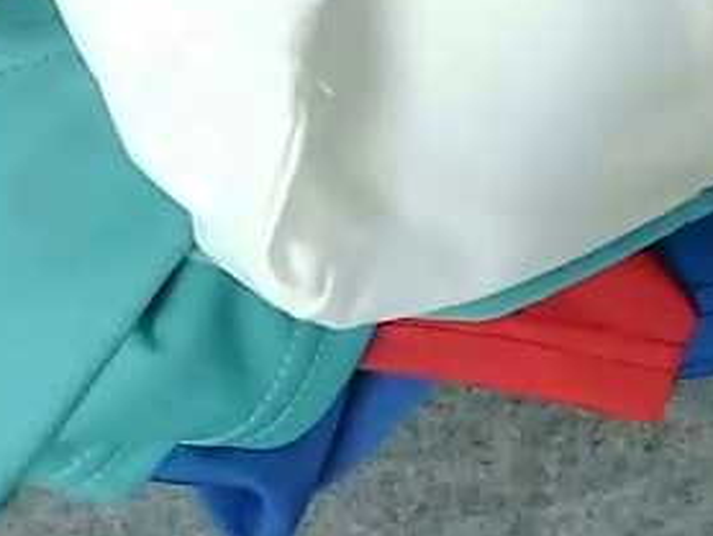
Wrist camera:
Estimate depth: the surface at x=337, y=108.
~7.0 inches
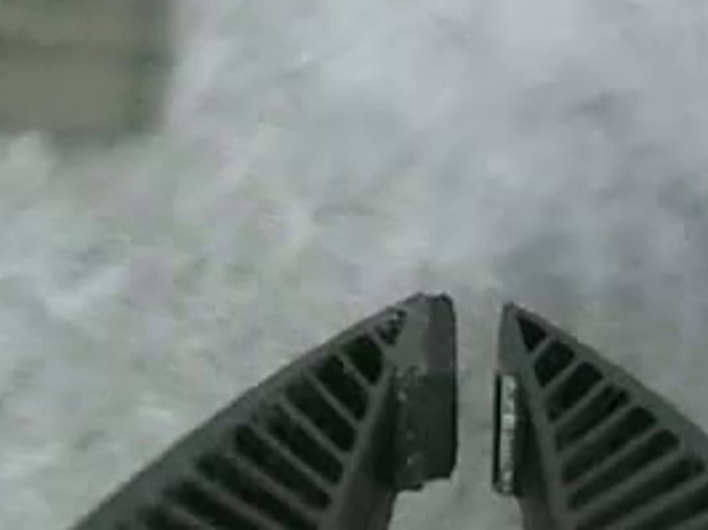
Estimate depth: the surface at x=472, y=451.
~7.5 inches
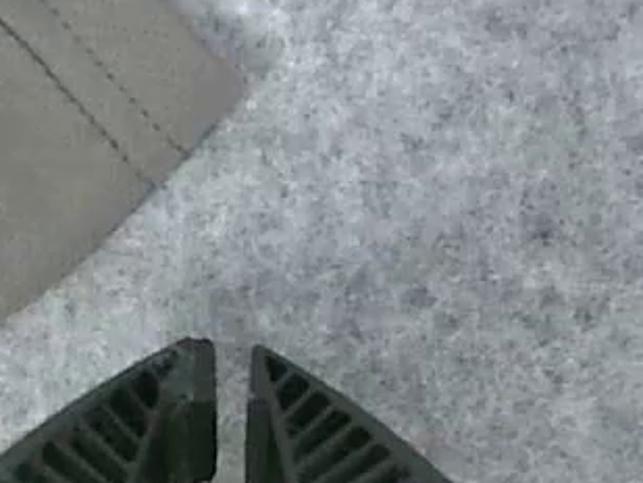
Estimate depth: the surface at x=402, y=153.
~5.4 inches
